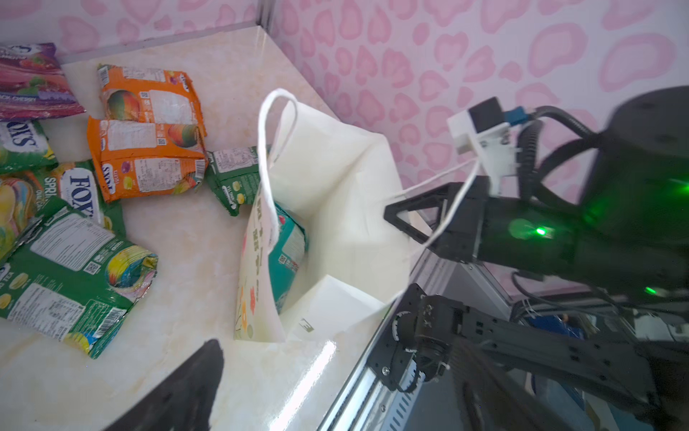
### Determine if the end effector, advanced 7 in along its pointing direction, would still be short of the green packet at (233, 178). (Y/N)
Y

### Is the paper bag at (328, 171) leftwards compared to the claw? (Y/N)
Y

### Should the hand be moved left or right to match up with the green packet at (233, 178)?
left

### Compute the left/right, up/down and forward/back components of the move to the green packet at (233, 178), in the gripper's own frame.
left: 181 mm, down: 50 mm, forward: 342 mm

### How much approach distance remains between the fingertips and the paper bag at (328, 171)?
~254 mm

